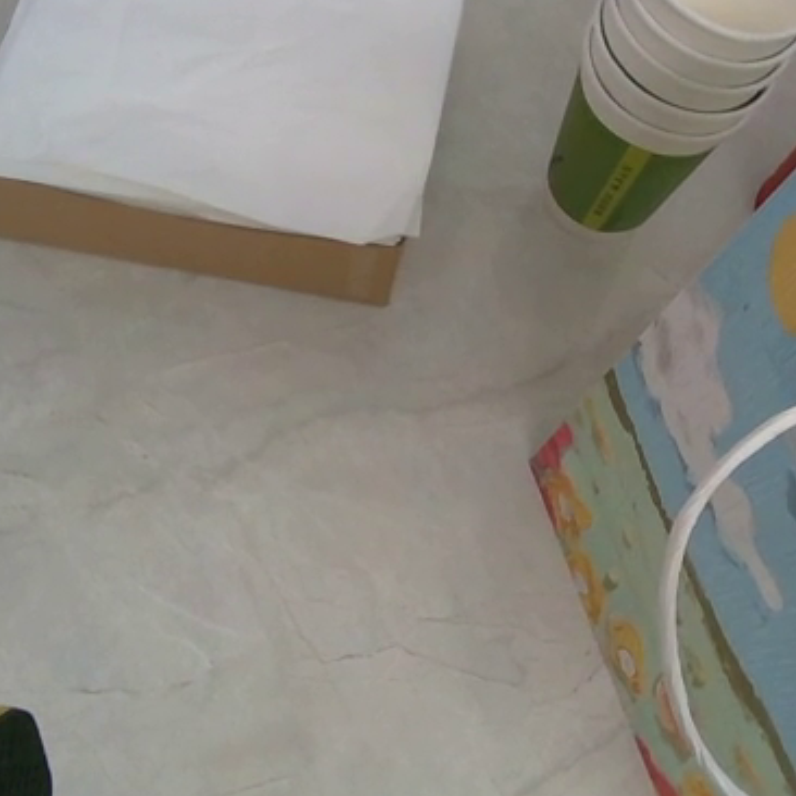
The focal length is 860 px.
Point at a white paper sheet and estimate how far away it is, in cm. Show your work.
Position in the image: (212, 59)
Edge pixels: (15, 14), (442, 96)
Apparent span = √((442 - 15)² + (96 - 14)²) = 435 px
Actual span ≈ 20.7 cm
Distance = focal length × actual span / apparent span = 860 × 20.7 / 435 = 40.9 cm
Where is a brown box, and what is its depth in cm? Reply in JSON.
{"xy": [27, 212], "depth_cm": 39.9}
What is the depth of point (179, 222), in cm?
39.3
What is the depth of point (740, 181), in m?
0.53
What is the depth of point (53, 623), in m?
0.37
